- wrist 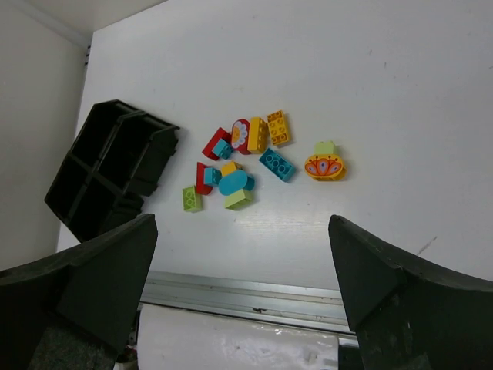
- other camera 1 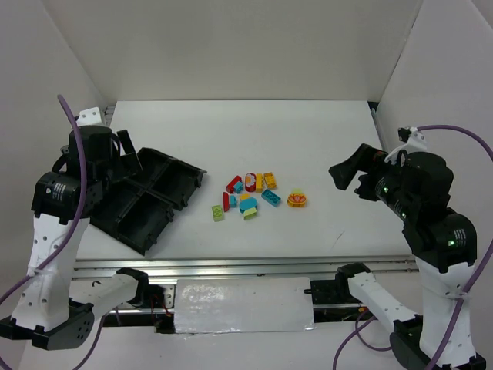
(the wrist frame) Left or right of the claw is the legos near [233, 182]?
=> left
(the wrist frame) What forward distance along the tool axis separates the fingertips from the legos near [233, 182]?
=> approximately 11.0 inches
